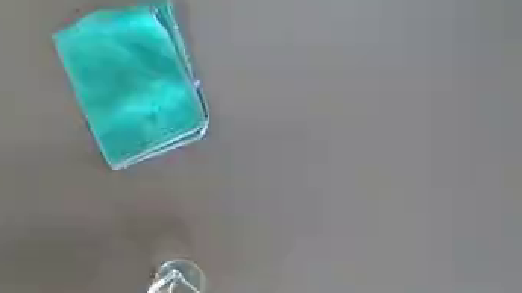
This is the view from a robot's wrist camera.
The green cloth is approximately 11.6 cm in width.
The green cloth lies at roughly 56.9 cm from the camera.
